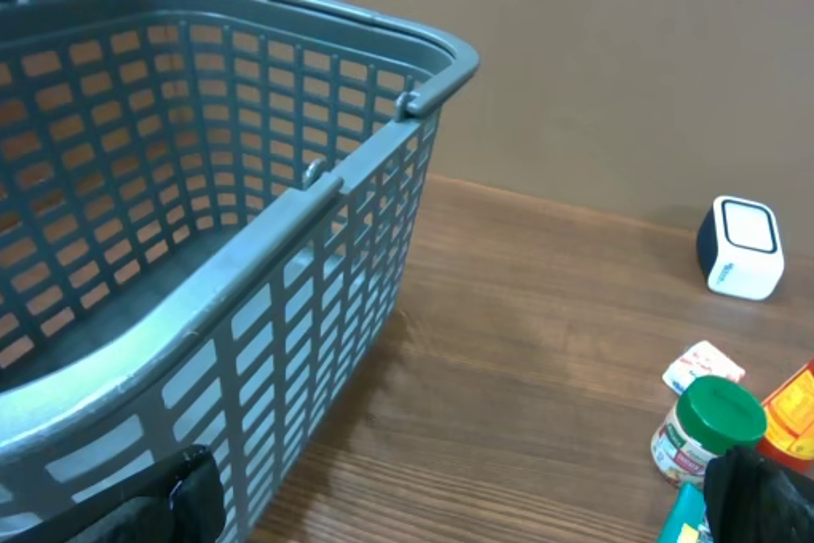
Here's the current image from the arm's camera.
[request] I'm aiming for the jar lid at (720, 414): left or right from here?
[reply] right
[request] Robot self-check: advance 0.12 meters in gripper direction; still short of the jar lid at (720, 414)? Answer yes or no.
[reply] yes
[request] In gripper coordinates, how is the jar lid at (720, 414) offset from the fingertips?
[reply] right 0.201 meters, down 0.202 meters, forward 0.259 meters
